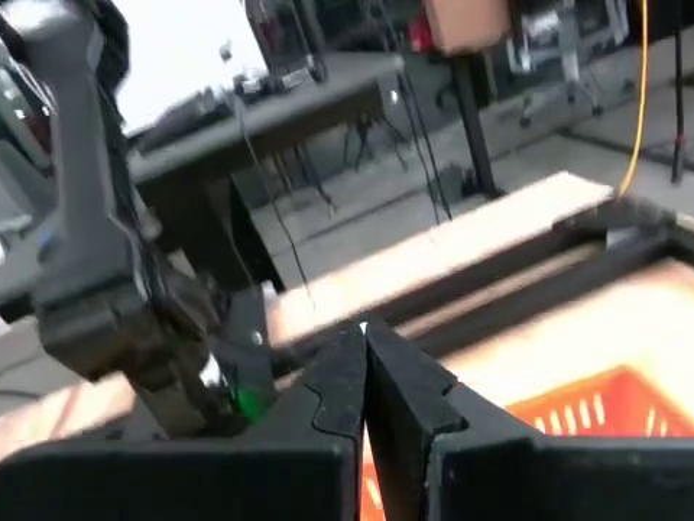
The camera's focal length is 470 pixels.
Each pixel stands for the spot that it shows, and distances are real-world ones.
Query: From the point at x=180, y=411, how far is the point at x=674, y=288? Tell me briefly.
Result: That's roughly 34.1 centimeters.
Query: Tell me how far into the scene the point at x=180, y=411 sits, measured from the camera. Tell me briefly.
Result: Somewhere near 31.0 centimeters.
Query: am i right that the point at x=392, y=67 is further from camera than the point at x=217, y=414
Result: Yep.
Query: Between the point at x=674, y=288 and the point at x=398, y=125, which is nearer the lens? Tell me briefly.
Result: The closer one is the point at x=674, y=288.
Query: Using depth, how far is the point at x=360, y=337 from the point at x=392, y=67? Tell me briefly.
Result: 65.7 centimeters
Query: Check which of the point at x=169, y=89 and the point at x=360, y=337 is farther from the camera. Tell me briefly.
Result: the point at x=169, y=89
